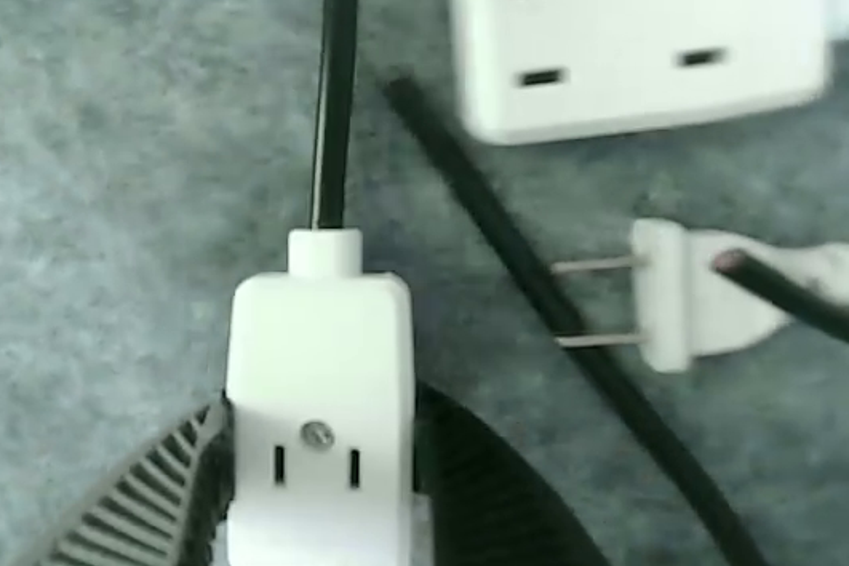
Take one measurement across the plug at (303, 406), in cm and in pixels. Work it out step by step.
Actual size ≈ 2.8 cm
Edge pixels: (232, 405), (412, 410)
Size in pixels = √((412 − 232)² + (410 − 405)²) = 180 px
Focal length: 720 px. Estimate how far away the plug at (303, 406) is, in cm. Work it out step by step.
Depth = focal length × actual size ÷ size in pixels = 720 × 2.8 ÷ 180 = 11.2 cm
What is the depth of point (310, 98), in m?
0.12
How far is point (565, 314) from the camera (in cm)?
12.2
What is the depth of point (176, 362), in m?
0.13
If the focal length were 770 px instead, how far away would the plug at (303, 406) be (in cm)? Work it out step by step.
Depth = focal length × actual size ÷ size in pixels = 770 × 2.8 ÷ 180 = 12.0 cm
